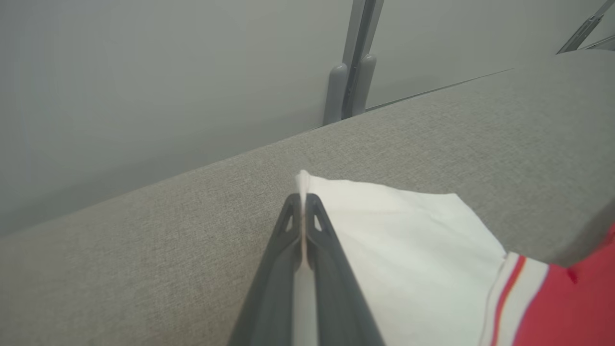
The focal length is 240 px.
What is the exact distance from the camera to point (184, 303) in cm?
12.5

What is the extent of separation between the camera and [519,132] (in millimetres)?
239

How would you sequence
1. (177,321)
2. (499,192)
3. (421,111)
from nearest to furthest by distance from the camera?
(177,321)
(499,192)
(421,111)

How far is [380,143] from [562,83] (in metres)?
0.354

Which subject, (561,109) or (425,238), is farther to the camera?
(561,109)

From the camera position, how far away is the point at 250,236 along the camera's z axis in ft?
0.490

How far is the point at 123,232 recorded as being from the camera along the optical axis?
0.480 ft

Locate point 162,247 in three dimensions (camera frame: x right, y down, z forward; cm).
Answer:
(-9.0, 3.9, 14.2)

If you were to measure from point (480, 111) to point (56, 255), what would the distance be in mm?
385

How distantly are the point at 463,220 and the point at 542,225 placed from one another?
66 mm

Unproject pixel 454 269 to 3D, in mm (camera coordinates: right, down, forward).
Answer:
(94, 56, 149)

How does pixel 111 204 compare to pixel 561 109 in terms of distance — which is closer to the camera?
pixel 111 204

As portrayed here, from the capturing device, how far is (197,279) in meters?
0.132

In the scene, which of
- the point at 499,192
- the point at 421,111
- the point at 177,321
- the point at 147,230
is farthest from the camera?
the point at 421,111

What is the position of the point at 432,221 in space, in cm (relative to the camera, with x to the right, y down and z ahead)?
(8.8, 2.7, 16.6)

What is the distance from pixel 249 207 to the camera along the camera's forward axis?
6.38 inches

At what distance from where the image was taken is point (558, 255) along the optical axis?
0.158m

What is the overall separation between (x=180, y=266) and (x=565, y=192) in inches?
12.18

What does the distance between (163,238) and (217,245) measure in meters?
0.035

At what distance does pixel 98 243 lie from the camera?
141 millimetres

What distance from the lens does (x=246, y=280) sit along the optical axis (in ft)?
0.438

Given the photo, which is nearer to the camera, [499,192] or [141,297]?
[141,297]

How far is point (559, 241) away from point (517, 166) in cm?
7.3
